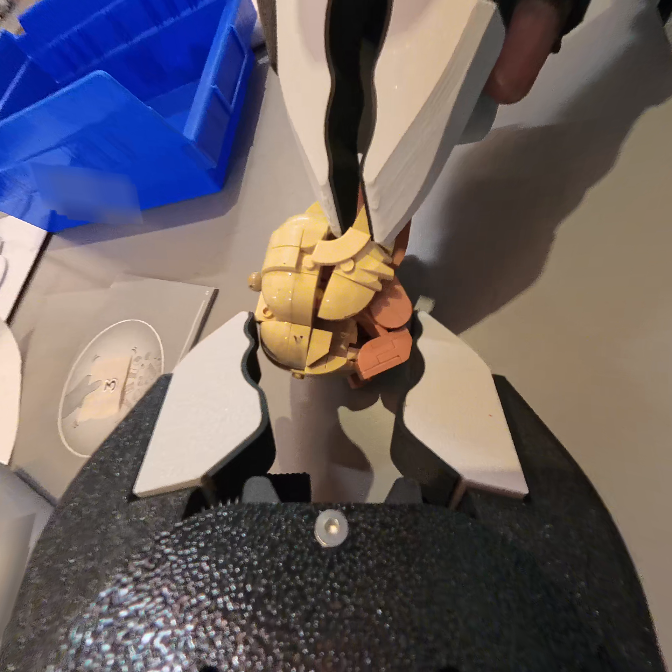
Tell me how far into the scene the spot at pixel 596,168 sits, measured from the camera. ~15.4 cm.
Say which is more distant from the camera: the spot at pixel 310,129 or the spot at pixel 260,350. The spot at pixel 260,350.
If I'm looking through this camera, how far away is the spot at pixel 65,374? ~25.0 cm.
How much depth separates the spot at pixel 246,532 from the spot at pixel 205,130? ~17.0 cm.
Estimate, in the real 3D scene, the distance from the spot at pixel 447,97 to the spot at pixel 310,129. ~4.2 cm.
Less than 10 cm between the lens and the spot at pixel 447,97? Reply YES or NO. YES.
